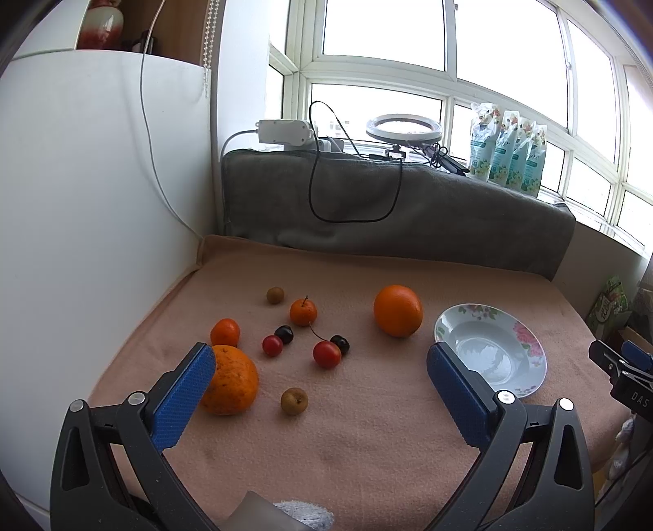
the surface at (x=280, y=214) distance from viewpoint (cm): 47.8
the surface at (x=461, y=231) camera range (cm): 43.1
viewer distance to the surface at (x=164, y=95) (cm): 24.7
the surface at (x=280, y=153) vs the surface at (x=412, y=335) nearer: surface at (x=412, y=335)
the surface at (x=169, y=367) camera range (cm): 24.9
